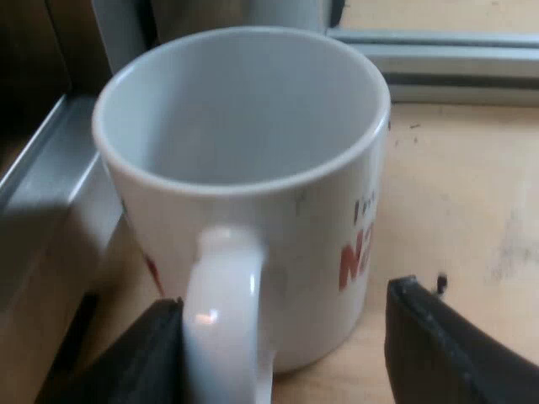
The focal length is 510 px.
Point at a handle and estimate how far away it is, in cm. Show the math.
Position in the image: (221, 311)
Edges: (183, 315), (258, 315)
Size in pixels = 258 - 183 = 75 px
Real size ≈ 1.7 cm
Distance from the camera = focal length * real size / size in pixels = 510 * 1.7 / 75 = 11.6 cm
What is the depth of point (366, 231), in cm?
15.9
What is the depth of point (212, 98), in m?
0.179
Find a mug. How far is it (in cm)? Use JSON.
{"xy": [253, 143], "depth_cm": 19.3}
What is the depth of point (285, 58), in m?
0.171
